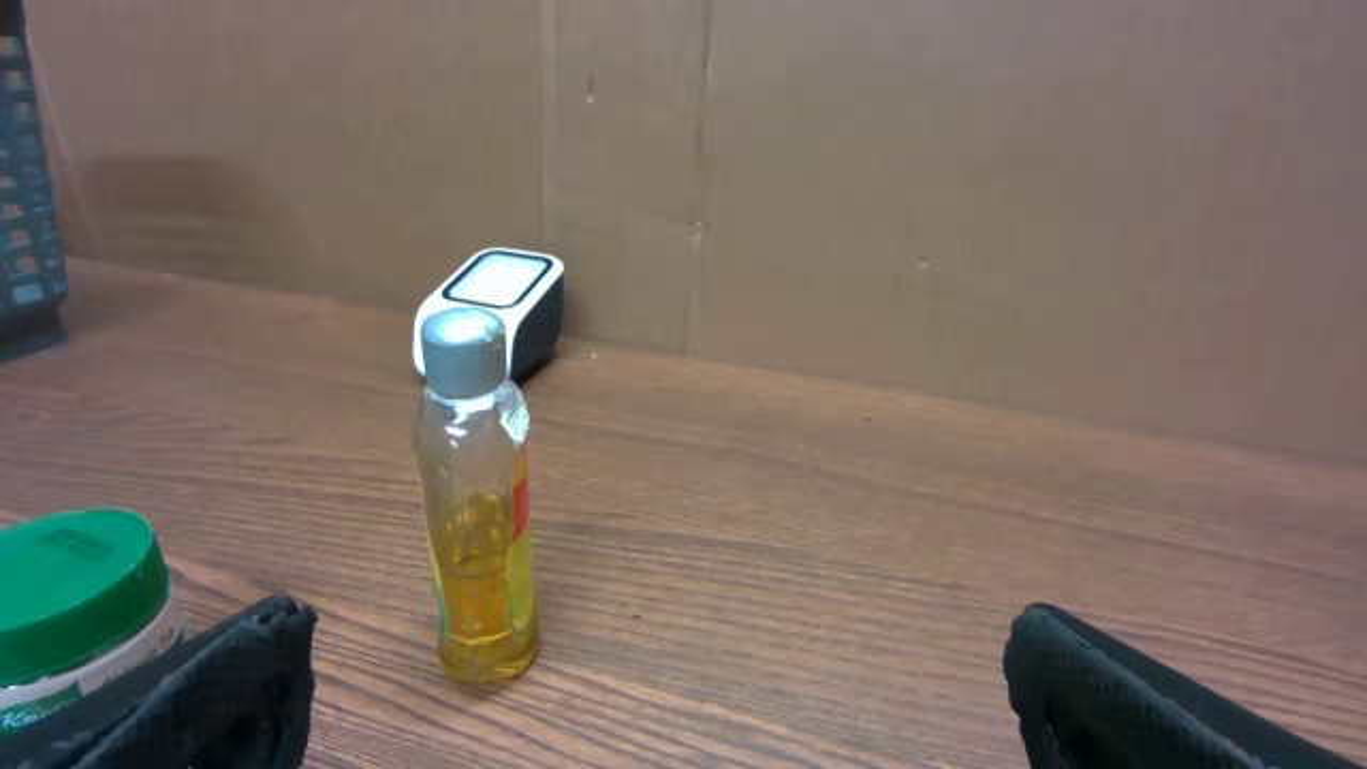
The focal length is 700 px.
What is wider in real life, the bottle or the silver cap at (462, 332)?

the bottle

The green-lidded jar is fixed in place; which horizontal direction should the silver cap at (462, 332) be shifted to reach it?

left

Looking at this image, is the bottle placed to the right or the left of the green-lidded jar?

right

